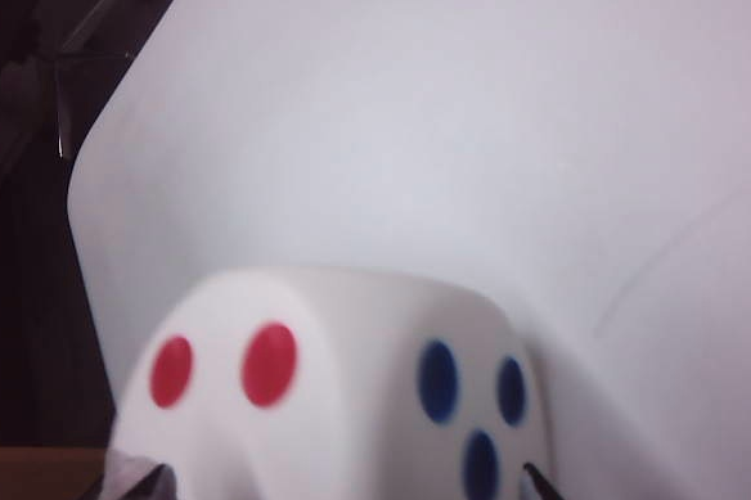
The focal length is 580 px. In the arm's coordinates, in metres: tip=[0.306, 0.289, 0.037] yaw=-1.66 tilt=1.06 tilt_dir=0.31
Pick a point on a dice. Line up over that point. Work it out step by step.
Dice: pixel (331, 411)
Going straight down, the gripper lands at: (375, 472)
Error right in the image ≈ -0.007 m
Error up in the image ≈ 0.009 m
Image right, in the arm's axes = (cos(yaw), sin(yaw)) = (cos(-1.66), sin(-1.66)) = (-0.089, -0.996)
Image up, in the arm's axes = (-sin(yaw), cos(yaw)) = (0.996, -0.089)
Move = error right * image right + error up * image up = -0.007 * (-0.089, -0.996) + 0.009 * (0.996, -0.089) = (0.010, 0.006) m
Target = tip + move = (0.306, 0.289) + (0.010, 0.006) = (0.316, 0.295) m
Distance to move = sqrt(0.010^2 + 0.006^2) = 0.012 m
Lined up before the move (within 0.02 m)? 0.012 < 0.02, so yes
